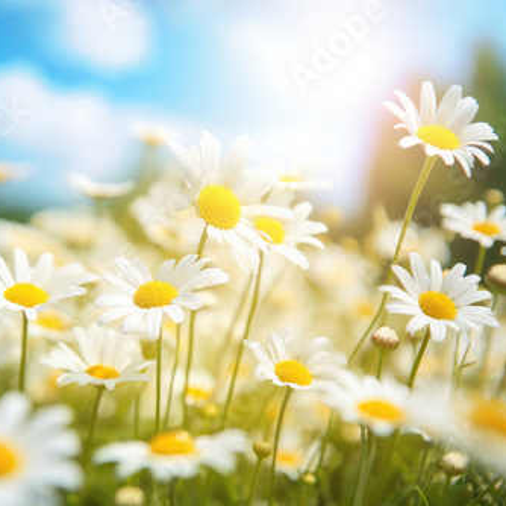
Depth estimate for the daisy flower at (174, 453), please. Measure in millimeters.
264

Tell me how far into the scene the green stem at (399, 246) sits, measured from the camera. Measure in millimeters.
324

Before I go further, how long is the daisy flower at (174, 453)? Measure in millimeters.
41

